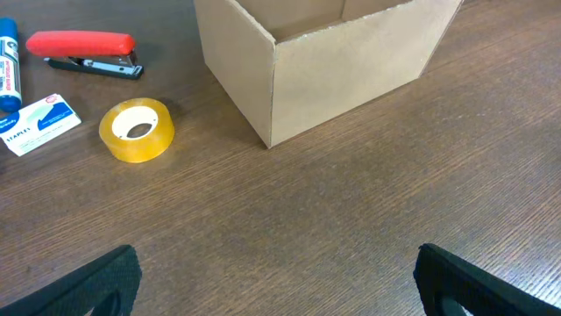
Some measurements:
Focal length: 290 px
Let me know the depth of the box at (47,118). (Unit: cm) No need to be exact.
23 centimetres.
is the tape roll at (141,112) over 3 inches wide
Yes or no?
No.
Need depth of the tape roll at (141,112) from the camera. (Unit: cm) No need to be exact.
24 centimetres.
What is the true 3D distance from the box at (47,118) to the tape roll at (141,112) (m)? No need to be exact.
0.07 metres.
